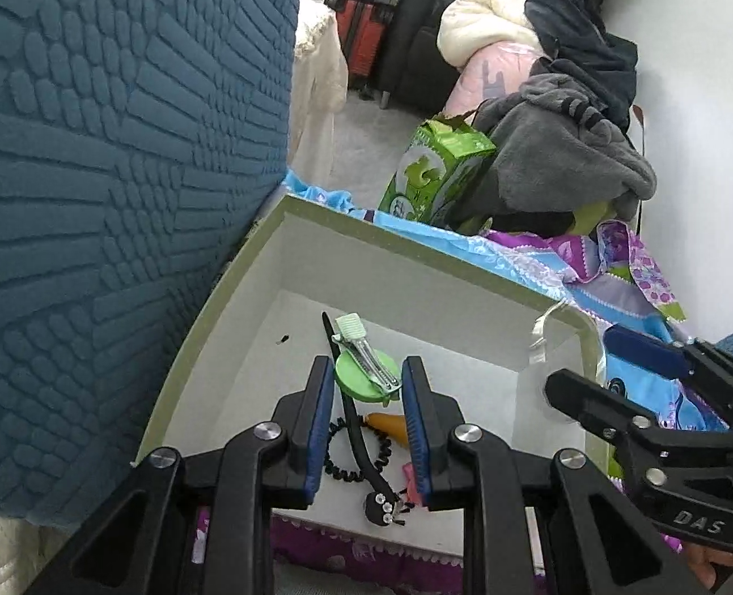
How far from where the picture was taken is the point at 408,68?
1.113 meters

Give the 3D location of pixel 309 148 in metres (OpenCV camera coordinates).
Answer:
(-0.115, -0.299, 0.648)

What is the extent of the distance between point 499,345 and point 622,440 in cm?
18.3

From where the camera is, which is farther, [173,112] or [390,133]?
[390,133]

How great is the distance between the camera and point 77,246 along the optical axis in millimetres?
89

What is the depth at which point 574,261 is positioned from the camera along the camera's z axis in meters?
0.585

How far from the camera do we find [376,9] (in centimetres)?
98.9

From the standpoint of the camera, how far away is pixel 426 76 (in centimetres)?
111.2

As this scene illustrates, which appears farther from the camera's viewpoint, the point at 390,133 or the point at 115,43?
the point at 390,133

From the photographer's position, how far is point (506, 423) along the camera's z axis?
27.2 centimetres

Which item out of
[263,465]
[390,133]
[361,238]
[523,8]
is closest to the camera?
[263,465]

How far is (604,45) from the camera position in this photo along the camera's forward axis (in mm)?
586

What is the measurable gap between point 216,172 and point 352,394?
0.153 meters

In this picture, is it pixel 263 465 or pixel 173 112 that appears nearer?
pixel 263 465

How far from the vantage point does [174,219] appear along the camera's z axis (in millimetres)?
155

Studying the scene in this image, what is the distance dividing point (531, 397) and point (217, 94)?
0.316 meters

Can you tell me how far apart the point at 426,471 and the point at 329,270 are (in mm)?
197

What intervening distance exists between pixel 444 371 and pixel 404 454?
8.2 cm

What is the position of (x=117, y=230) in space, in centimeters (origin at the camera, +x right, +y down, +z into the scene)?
(-9.9, -2.5, 11.0)

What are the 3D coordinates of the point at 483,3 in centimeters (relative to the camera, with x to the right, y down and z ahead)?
(37.0, -91.3, 75.3)

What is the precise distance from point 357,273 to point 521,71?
79.5cm

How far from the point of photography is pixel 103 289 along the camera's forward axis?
109mm

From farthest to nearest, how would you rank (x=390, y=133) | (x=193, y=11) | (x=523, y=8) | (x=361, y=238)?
1. (x=390, y=133)
2. (x=523, y=8)
3. (x=361, y=238)
4. (x=193, y=11)
